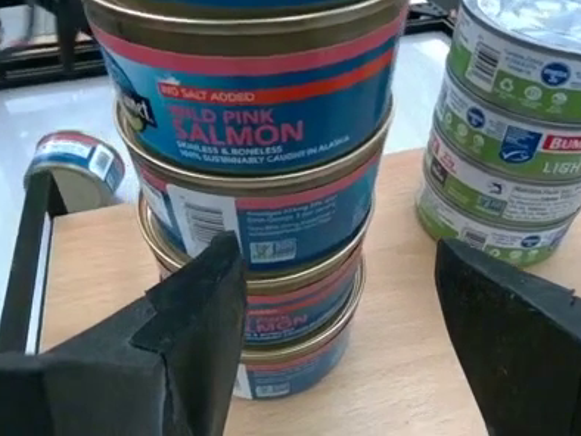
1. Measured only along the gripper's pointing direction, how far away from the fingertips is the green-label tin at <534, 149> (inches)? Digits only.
3.7
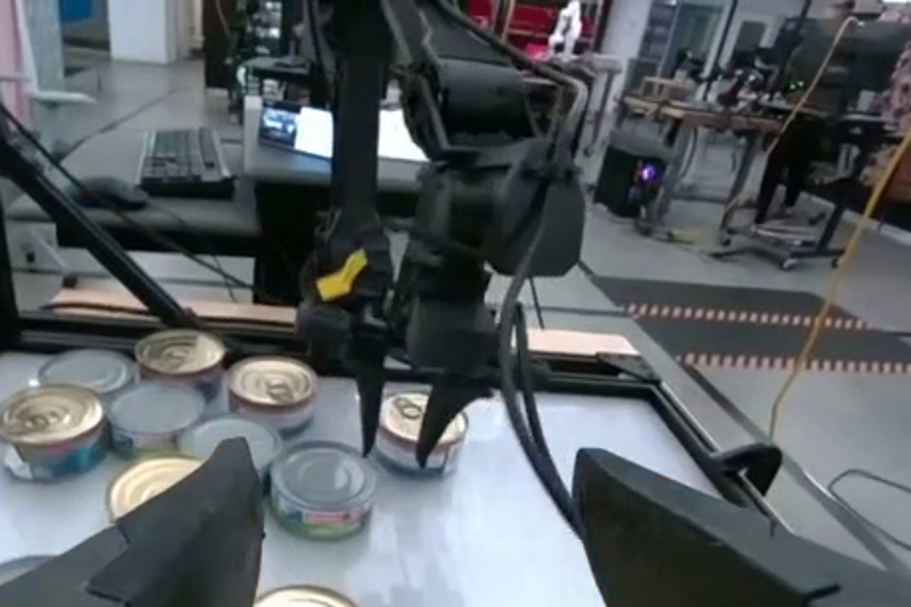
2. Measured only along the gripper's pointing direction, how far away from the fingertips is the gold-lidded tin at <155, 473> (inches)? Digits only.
12.8
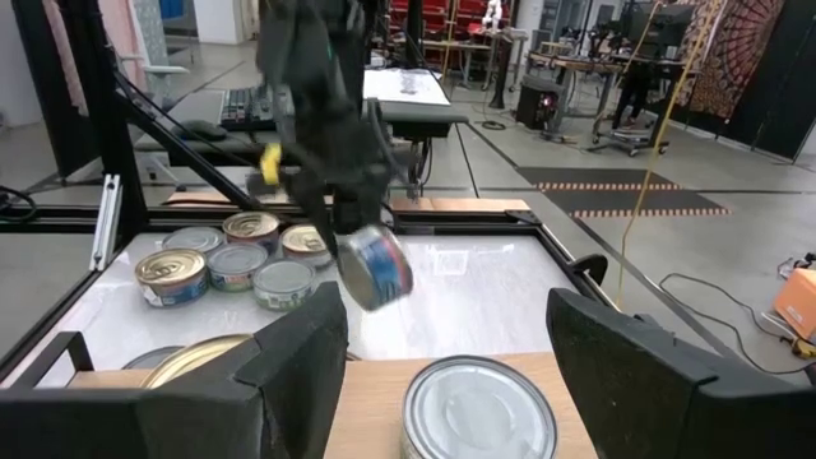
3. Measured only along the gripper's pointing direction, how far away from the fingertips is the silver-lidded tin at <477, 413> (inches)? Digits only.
2.9
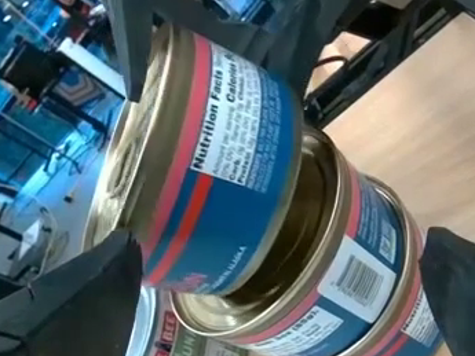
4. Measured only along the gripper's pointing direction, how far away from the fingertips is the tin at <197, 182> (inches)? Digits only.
0.5
